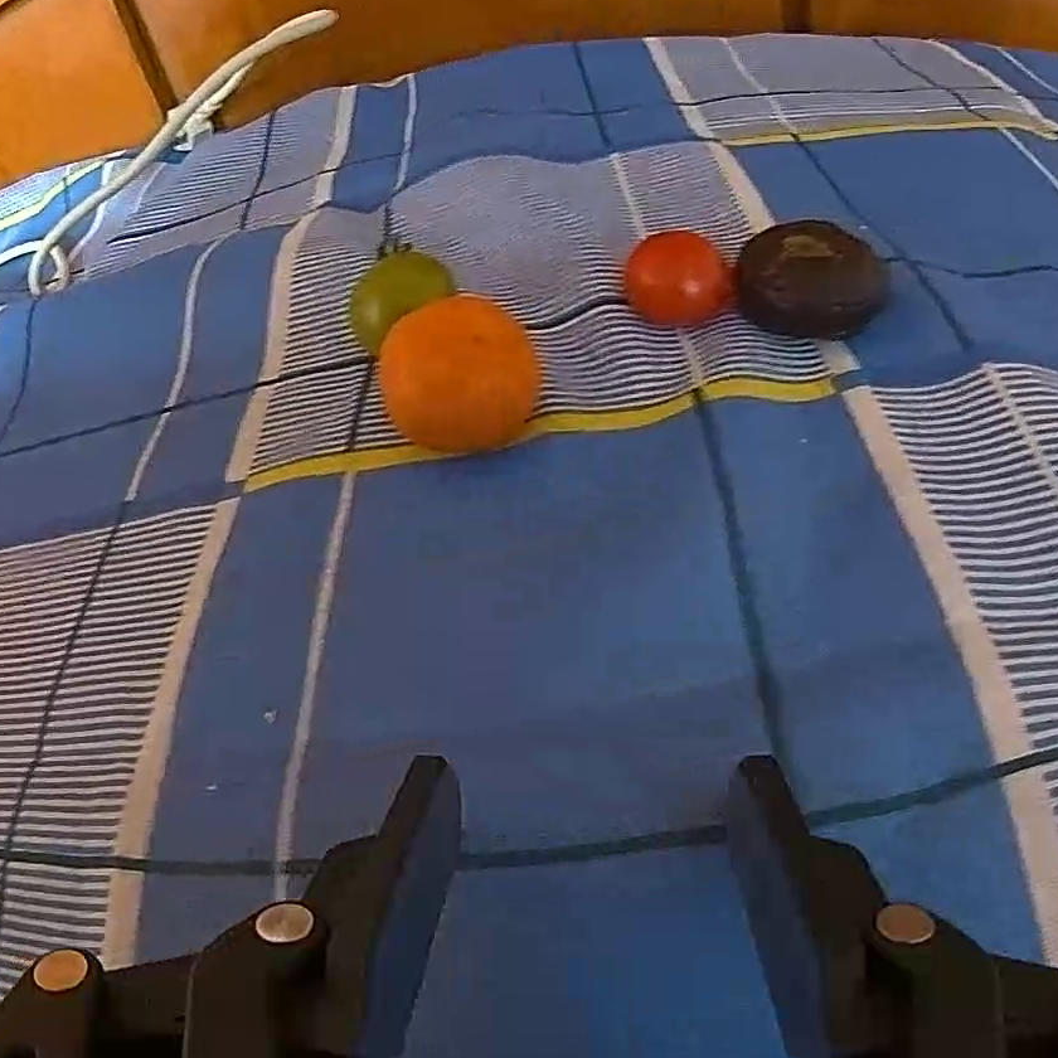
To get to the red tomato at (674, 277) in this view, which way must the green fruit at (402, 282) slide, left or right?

right

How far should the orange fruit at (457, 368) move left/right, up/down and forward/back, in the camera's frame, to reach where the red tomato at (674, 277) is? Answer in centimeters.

5.3 right, 3.3 up, 2.7 forward

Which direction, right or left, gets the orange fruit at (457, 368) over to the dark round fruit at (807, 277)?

right

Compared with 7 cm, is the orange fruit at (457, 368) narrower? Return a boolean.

true

